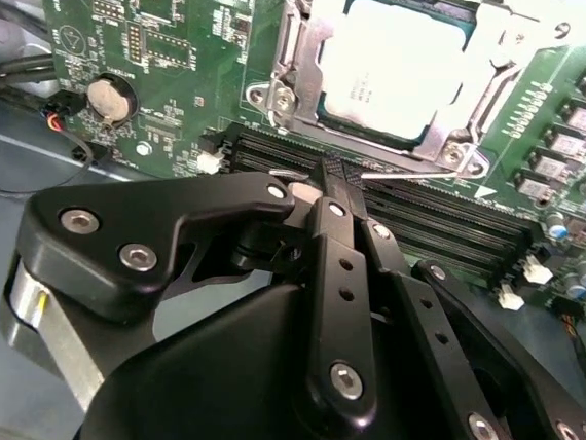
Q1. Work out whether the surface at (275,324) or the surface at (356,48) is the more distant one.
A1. the surface at (356,48)

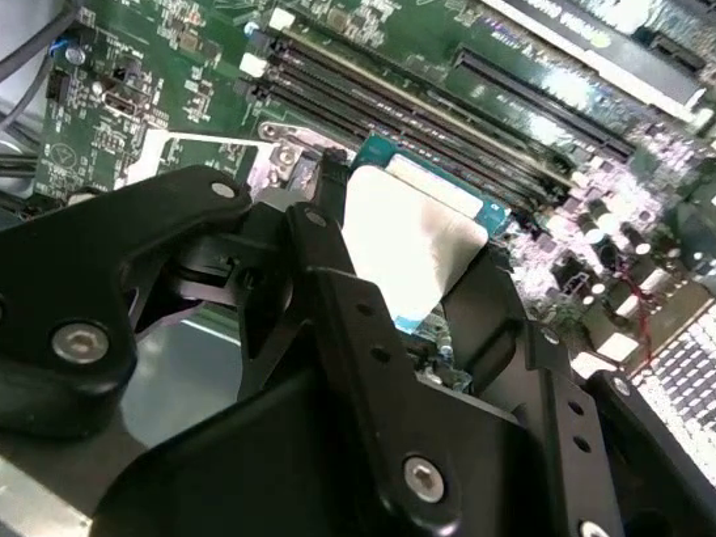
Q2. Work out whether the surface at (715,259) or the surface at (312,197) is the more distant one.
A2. the surface at (715,259)

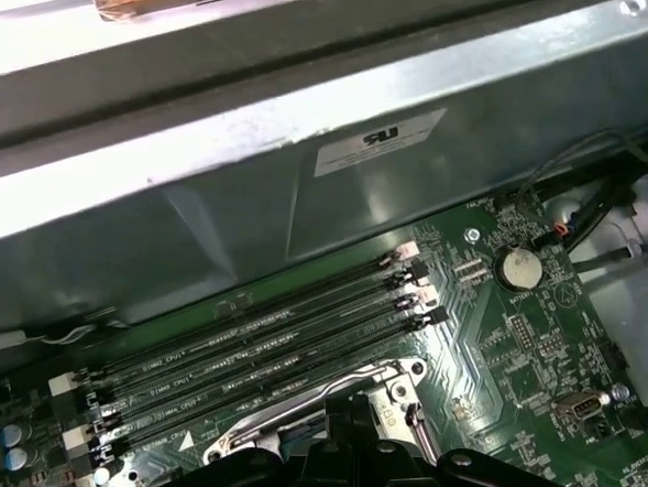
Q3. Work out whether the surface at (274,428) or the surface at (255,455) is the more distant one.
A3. the surface at (274,428)

